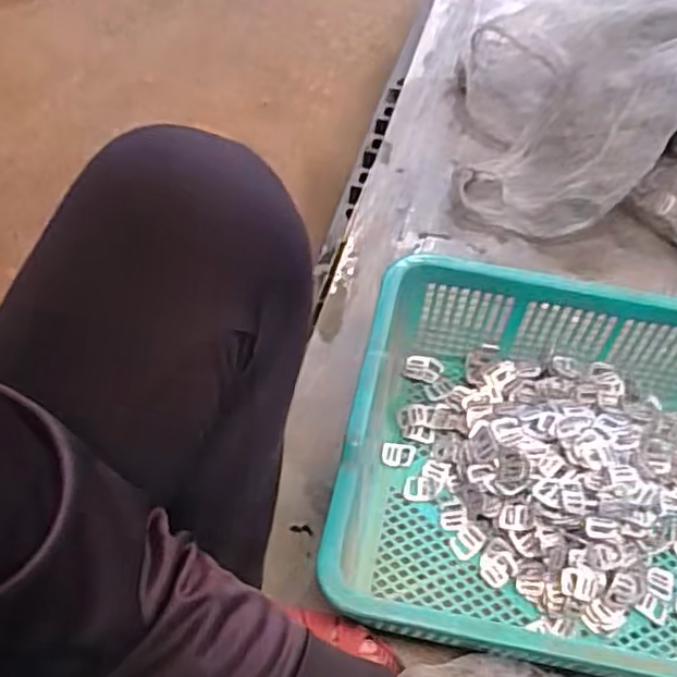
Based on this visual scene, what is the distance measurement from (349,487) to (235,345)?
267mm

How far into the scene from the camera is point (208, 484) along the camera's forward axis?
354mm

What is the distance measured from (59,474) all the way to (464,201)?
0.769 metres

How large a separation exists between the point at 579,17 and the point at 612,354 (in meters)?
0.530

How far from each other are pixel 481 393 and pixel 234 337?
1.556 ft

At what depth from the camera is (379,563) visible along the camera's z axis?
0.621m

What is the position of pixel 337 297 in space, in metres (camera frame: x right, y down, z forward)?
(-0.001, -0.035, 0.859)

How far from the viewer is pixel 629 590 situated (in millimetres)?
596

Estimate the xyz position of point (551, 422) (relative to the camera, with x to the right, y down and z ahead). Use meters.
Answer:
(0.204, 0.089, 0.657)

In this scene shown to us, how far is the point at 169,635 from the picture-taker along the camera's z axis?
0.300m

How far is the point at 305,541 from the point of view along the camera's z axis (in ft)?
2.085

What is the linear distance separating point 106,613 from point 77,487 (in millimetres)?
59

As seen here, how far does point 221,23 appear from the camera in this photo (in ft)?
5.128

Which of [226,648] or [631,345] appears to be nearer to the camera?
[226,648]

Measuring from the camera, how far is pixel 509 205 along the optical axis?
3.092 feet

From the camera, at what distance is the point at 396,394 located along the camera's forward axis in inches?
29.67

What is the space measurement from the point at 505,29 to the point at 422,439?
0.623 meters

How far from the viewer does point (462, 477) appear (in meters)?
0.666

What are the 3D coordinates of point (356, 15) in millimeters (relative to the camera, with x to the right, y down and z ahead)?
(32, -558, 1462)
